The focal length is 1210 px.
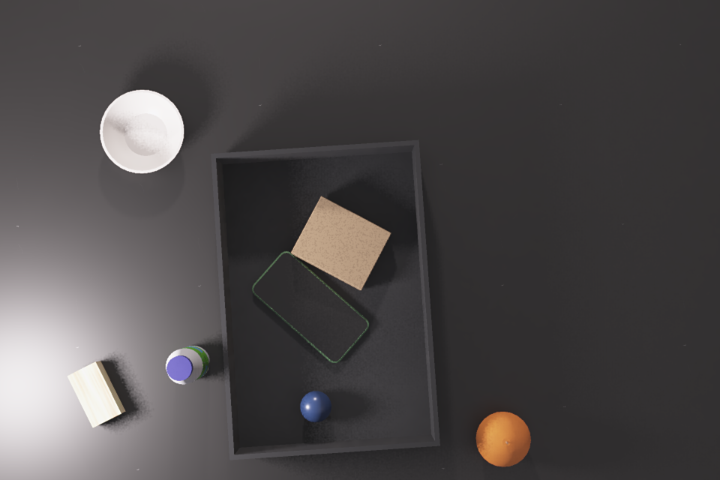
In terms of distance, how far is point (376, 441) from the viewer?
152.7 centimetres

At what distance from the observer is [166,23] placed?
1.586m

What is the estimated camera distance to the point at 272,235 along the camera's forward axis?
1571 millimetres

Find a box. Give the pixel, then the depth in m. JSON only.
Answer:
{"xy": [340, 243], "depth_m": 1.539}

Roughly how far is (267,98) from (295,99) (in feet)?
0.123

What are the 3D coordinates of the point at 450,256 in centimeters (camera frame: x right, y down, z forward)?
(11.8, 2.2, 157.3)

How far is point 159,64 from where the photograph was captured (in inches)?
62.35

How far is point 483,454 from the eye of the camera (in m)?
1.518

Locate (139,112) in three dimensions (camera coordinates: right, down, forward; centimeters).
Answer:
(-28.7, -16.7, 157.5)

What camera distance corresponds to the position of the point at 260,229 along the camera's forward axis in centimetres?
157.1

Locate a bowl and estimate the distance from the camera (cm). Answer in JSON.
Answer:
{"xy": [142, 131], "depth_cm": 157.5}

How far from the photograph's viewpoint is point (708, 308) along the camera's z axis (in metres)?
1.571

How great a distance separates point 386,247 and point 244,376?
24.9 centimetres

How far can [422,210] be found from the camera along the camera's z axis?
150.1cm

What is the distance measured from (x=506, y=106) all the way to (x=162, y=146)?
1.488 feet

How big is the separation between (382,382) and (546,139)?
15.07 inches
